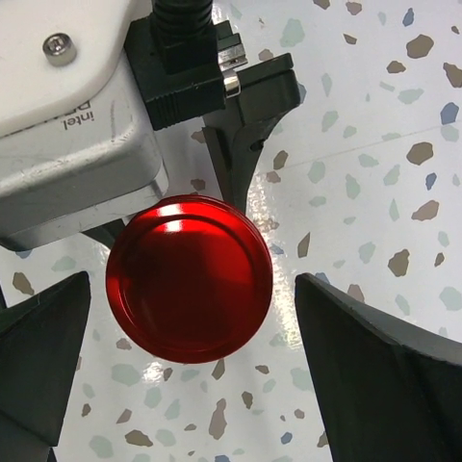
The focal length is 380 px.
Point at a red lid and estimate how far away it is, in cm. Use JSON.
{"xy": [190, 269], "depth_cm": 13.9}
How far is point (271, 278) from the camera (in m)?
0.140
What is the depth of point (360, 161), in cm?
26.0
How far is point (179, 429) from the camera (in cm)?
27.5
